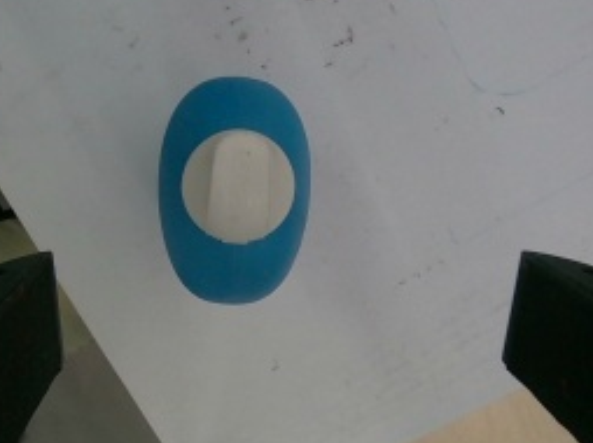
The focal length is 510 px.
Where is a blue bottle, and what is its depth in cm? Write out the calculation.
Pixel: (232, 269)
Edge pixels: (234, 78), (234, 301)
Apparent size = 301 - 78 = 223 px
Physical size: about 8.0 cm
Distance from the camera = focal length * physical size / apparent size = 510 * 8.0 / 223 = 18.3 cm
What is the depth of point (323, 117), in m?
0.330
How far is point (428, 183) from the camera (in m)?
0.340
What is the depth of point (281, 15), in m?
0.317
